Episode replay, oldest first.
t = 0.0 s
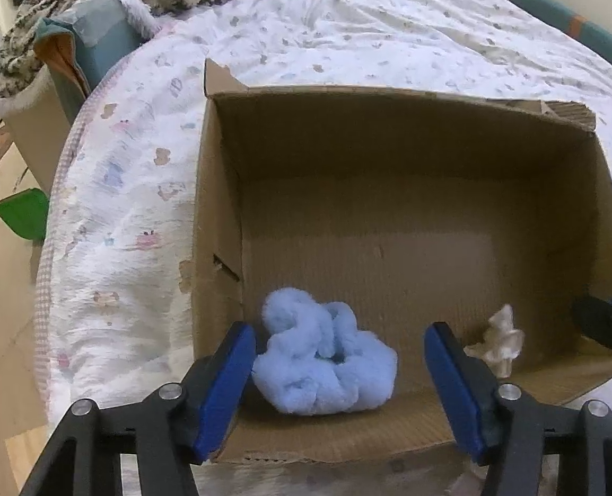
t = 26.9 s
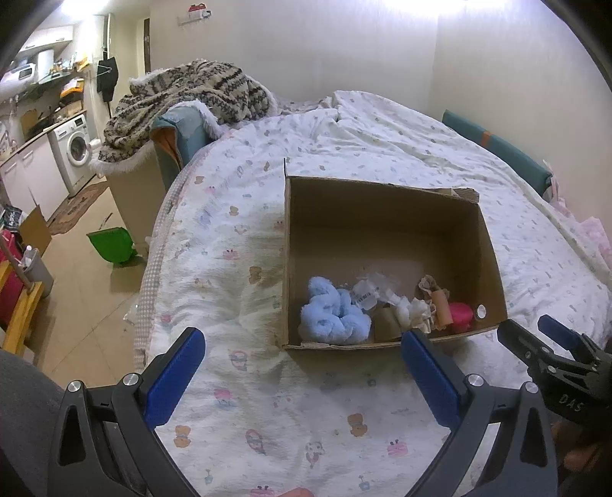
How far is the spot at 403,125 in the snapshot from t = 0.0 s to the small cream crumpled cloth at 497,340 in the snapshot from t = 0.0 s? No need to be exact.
17 centimetres
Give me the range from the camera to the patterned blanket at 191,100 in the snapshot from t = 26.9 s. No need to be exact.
49 centimetres
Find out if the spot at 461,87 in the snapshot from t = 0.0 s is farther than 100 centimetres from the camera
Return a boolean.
False
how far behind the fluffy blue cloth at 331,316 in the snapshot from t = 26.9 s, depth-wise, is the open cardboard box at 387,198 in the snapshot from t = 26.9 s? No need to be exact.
4 centimetres
